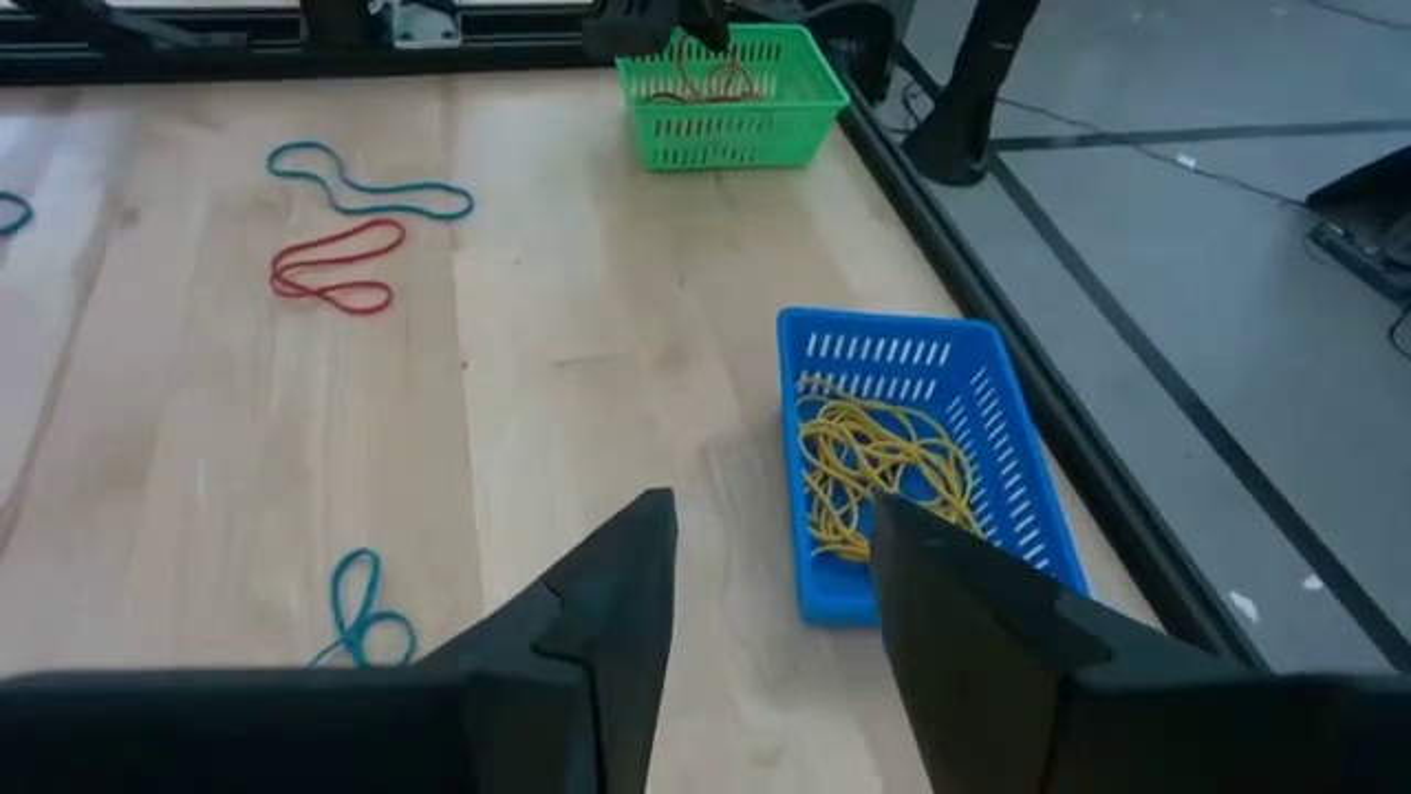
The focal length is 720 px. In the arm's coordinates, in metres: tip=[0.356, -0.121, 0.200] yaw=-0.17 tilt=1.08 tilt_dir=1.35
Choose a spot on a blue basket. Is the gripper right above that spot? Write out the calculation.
Blue basket: at (922, 362)
Where the gripper would land: below the picture
Gap right in the picture ~ 0.116 m
Gap up in the picture ~ 0.203 m
Picture right, in the arm's axes = (cos(yaw), sin(yaw)) = (cos(-0.17), sin(-0.17)) = (0.986, -0.169)
Picture up, in the arm's axes = (-sin(yaw), cos(yaw)) = (0.169, 0.986)
Move = gap right * picture right + gap up * picture up = 0.116 * (0.986, -0.169) + 0.203 * (0.169, 0.986) = (0.149, 0.181) m
New position = tip + move = (0.356, -0.121) + (0.149, 0.181) = (0.505, 0.060) m
Distance to move = sqrt(0.149**2 + 0.181**2) = 0.234 m
Lined up (within 0.02 m)? 0.234 >= 0.02, so no
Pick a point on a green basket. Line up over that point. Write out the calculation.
Green basket: at (766, 131)
Where the gripper would land: below the picture
Gap right in the picture ~ 0.042 m
Gap up in the picture ~ 0.402 m
Picture right, in the arm's axes = (cos(yaw), sin(yaw)) = (cos(-0.17), sin(-0.17)) = (0.986, -0.169)
Picture up, in the arm's axes = (-sin(yaw), cos(yaw)) = (0.169, 0.986)
Move = gap right * picture right + gap up * picture up = 0.042 * (0.986, -0.169) + 0.402 * (0.169, 0.986) = (0.109, 0.389) m
New position = tip + move = (0.356, -0.121) + (0.109, 0.389) = (0.465, 0.268) m
Distance to move = sqrt(0.109**2 + 0.389**2) = 0.404 m
Lined up before moving (within 0.02 m)? 0.404 >= 0.02, so no
